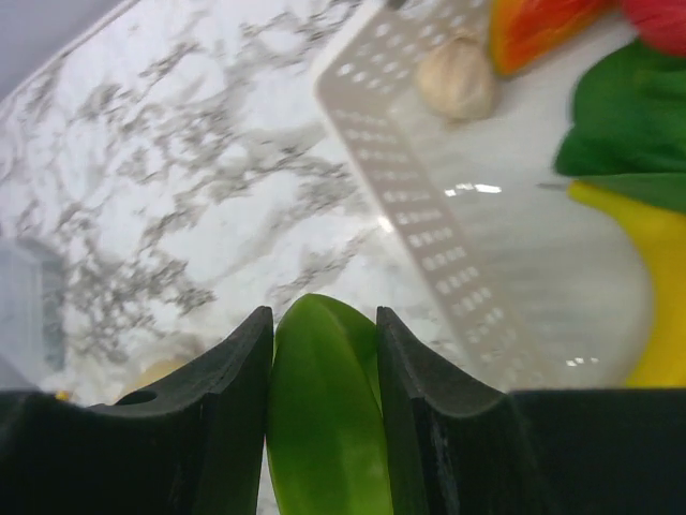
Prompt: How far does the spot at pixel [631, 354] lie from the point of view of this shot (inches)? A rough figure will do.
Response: About 10 in.

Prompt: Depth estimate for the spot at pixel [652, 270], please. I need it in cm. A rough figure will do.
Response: That's 21 cm.

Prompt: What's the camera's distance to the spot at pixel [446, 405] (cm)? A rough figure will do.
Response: I'd estimate 6 cm.

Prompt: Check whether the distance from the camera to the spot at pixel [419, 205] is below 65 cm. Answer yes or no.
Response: Yes.

